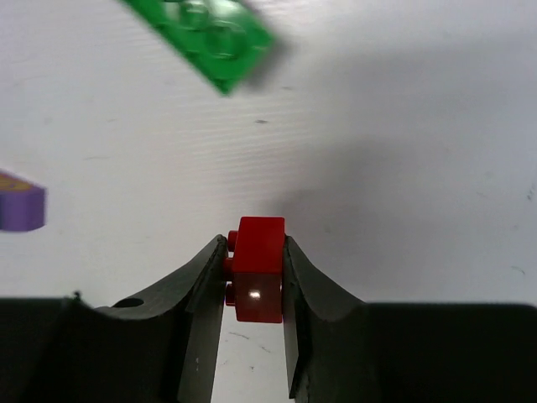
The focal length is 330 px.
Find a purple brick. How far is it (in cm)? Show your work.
Pixel: (18, 206)
Edge pixels: (23, 179), (23, 231)
Size in the image = 231 - 179 = 52 px
Actual size ≈ 3.5 cm
Distance = focal length * actual size / size in the image = 330 * 3.5 / 52 = 22.2 cm
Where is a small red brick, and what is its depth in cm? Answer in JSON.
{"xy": [258, 269], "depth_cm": 11.9}
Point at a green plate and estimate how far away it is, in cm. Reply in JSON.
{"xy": [210, 33], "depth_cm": 13.1}
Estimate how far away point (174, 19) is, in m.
0.130
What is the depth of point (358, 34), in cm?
14.9
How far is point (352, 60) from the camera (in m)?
0.154
